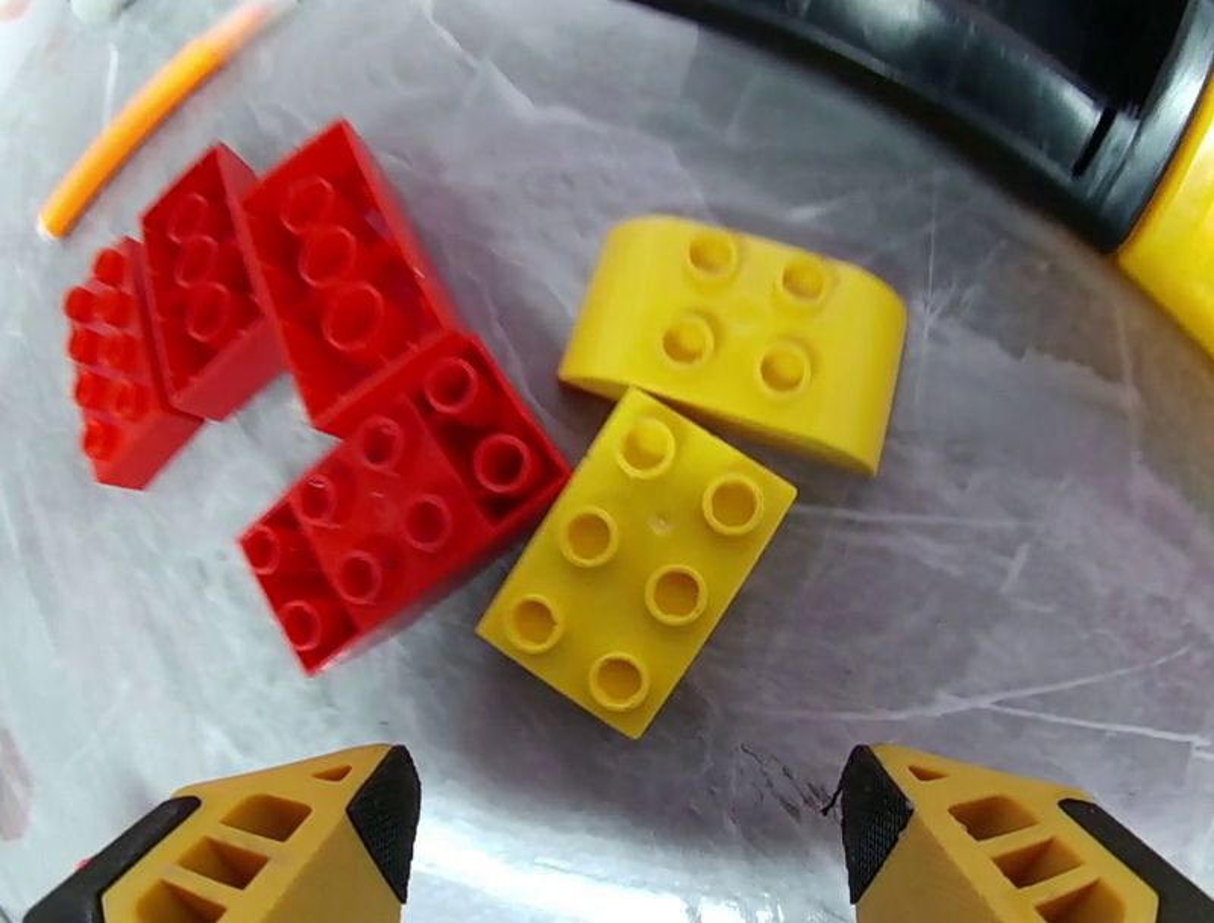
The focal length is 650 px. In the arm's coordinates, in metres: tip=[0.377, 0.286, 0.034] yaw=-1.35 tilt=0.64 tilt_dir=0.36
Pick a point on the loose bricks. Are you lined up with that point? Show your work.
Loose bricks: at (639, 563)
Going straight down, the gripper lands at: (648, 744)
Error right in the image ≈ 0.001 m
Error up in the image ≈ 0.035 m
Image right, in the arm's axes = (cos(yaw), sin(yaw)) = (cos(-1.35), sin(-1.35)) = (0.219, -0.976)
Image up, in the arm's axes = (-sin(yaw), cos(yaw)) = (0.976, 0.219)
Move = error right * image right + error up * image up = 0.001 * (0.219, -0.976) + 0.035 * (0.976, 0.219) = (0.034, 0.007) m
New position = tip + move = (0.377, 0.286) + (0.034, 0.007) = (0.411, 0.293) m
Distance to move = sqrt(0.034^2 + 0.007^2) = 0.035 m
Lined up (within 0.02 m)? 0.035 >= 0.02, so no
